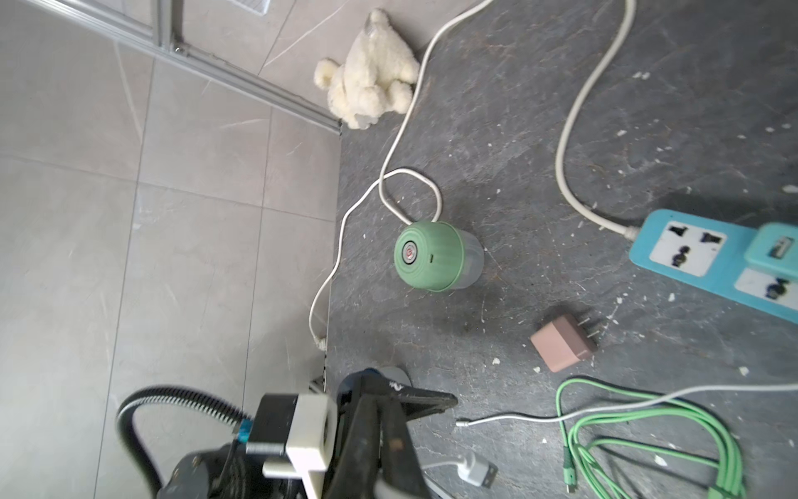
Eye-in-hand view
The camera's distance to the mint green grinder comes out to thirty-three centimetres.
